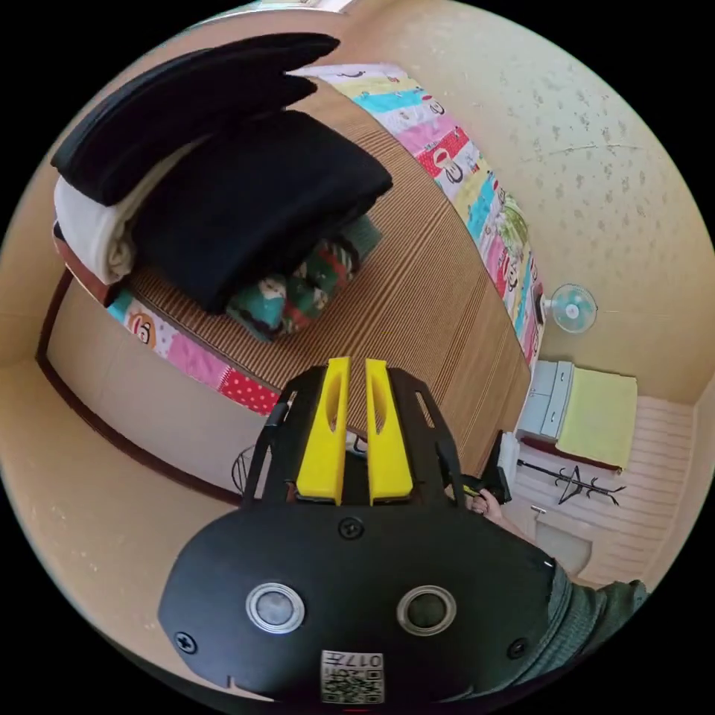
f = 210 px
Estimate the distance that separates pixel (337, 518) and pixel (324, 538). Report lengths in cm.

0.7 cm.

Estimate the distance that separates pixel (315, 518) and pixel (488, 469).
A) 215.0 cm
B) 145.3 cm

B

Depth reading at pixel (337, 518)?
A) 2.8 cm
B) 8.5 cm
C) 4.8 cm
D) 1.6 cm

C

